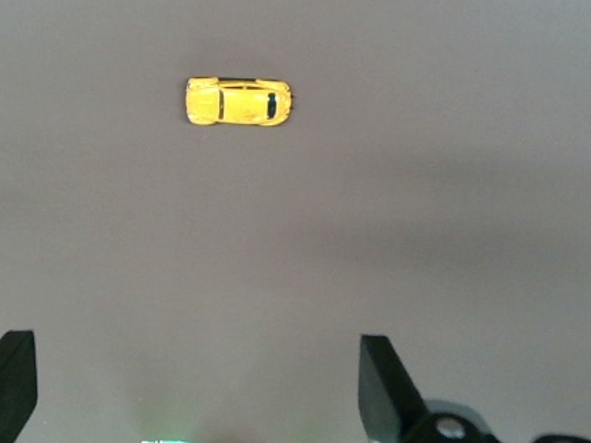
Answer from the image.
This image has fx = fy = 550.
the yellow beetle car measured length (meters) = 0.105
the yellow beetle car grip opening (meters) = 0.045
